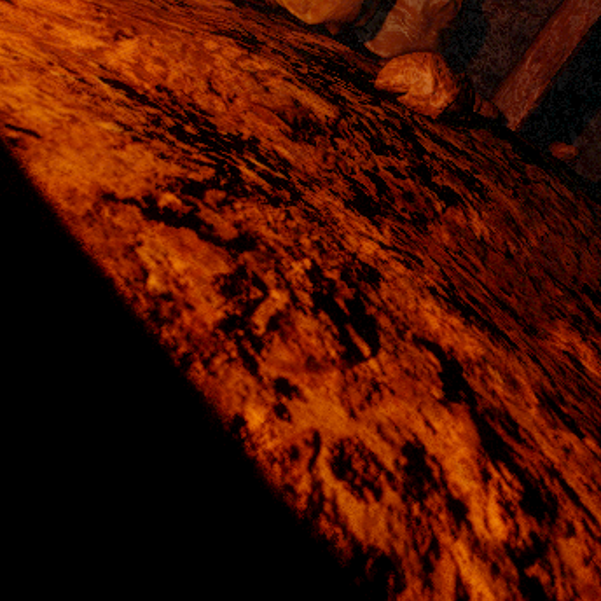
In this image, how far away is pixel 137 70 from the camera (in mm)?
1146

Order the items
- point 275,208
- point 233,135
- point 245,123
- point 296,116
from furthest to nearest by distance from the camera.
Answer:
point 296,116 > point 245,123 > point 233,135 > point 275,208

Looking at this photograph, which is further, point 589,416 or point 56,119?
point 589,416

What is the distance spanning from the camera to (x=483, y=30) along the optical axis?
332 centimetres

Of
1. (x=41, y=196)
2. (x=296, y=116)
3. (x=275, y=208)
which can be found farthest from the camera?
(x=296, y=116)

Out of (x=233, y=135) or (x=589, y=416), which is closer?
(x=589, y=416)

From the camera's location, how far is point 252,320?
53 cm

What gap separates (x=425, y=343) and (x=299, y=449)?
0.28 m

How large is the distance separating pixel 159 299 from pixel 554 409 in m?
0.54

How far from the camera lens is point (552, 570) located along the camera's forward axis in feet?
1.44

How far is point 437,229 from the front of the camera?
124cm

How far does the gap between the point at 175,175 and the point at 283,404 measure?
0.38m

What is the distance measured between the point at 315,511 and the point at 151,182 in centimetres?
42

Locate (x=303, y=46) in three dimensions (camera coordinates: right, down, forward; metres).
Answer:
(0.01, -0.91, 1.91)

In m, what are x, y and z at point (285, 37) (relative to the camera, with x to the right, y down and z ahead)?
(-0.06, -0.96, 1.94)

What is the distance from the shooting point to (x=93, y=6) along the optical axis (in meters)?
1.27

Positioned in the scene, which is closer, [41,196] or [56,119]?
[41,196]

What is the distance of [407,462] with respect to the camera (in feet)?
1.55

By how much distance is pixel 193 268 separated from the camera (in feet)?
1.84

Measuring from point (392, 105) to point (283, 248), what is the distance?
1196 mm

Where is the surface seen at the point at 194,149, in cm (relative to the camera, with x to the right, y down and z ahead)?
(-16, -24, 87)

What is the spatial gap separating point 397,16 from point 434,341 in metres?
2.63

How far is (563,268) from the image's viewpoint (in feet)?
4.87
